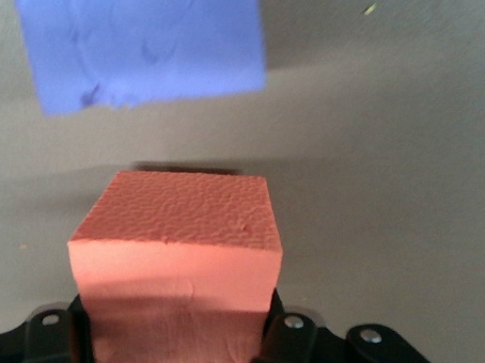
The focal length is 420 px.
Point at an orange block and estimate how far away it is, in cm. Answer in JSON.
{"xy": [176, 251], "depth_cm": 11.9}
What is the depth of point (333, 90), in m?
0.169
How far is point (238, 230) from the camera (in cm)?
12.8
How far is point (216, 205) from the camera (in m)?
0.143
